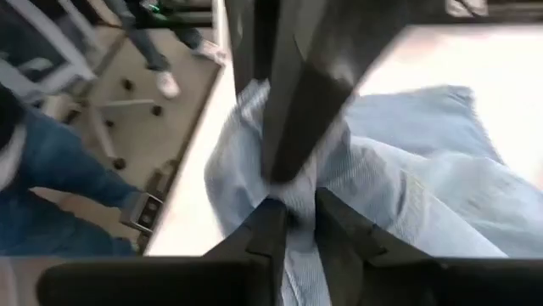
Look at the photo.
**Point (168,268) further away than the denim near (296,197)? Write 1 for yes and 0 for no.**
0

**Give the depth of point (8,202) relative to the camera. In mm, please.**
717 mm

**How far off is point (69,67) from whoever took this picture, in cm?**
118.8 cm

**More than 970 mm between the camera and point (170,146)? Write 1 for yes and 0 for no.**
1

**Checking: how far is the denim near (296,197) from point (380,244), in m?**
0.036 m

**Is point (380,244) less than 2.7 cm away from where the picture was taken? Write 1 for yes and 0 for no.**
0

